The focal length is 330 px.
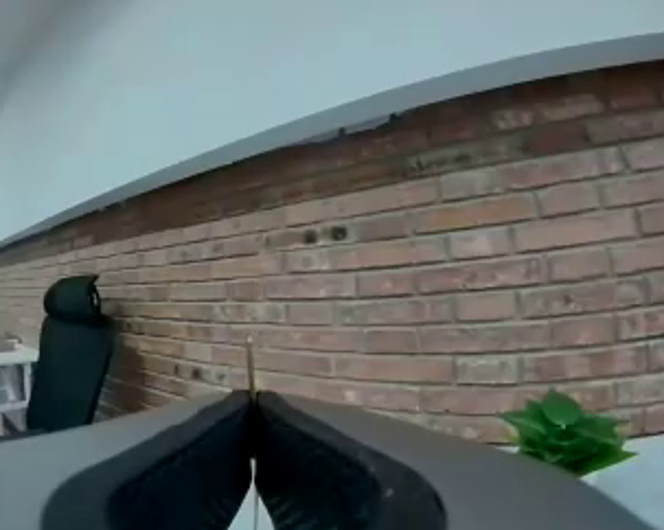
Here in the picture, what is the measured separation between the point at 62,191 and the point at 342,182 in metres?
1.148

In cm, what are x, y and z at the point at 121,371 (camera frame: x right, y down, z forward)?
(-73.3, 40.1, 102.1)

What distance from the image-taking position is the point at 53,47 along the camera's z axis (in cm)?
129.1

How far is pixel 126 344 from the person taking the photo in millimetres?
1013

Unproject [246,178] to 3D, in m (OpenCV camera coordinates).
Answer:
(-0.222, -0.228, 0.832)

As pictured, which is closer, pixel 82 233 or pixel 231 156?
pixel 231 156

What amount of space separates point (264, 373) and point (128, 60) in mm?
1139

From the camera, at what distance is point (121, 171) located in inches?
33.90

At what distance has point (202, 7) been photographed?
756 mm

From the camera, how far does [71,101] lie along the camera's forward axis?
107.9 cm

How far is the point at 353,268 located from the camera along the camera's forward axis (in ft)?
2.341

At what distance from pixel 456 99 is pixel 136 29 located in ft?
3.689

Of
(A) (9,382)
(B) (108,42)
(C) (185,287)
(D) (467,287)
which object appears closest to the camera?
(D) (467,287)

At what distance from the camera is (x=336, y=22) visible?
58.9 centimetres

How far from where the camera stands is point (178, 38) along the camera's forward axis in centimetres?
79.1

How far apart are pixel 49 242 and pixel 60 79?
34.02 inches

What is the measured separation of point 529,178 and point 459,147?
5.73 inches

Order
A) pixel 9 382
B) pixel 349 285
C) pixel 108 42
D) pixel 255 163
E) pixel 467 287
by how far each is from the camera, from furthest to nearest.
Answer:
pixel 9 382
pixel 108 42
pixel 255 163
pixel 349 285
pixel 467 287

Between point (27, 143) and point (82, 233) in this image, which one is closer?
point (82, 233)

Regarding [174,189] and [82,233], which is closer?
[174,189]

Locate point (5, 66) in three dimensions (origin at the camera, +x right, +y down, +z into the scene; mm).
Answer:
(-2673, -1642, 1646)

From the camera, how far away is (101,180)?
0.913 m

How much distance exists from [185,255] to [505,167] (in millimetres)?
839
